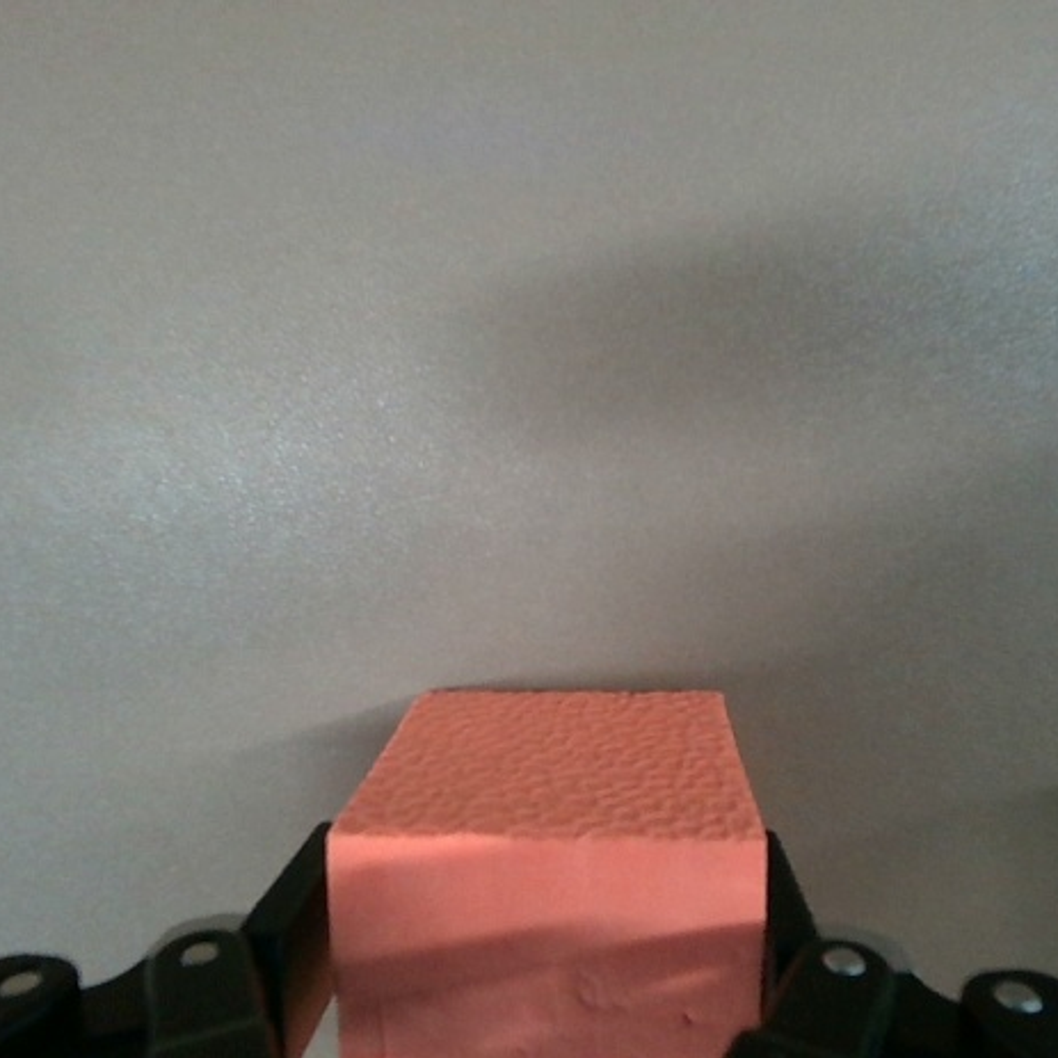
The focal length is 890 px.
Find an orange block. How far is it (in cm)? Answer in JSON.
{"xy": [544, 855], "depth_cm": 11.9}
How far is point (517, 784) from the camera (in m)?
0.134
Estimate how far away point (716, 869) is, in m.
0.119
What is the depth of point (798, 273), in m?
0.161
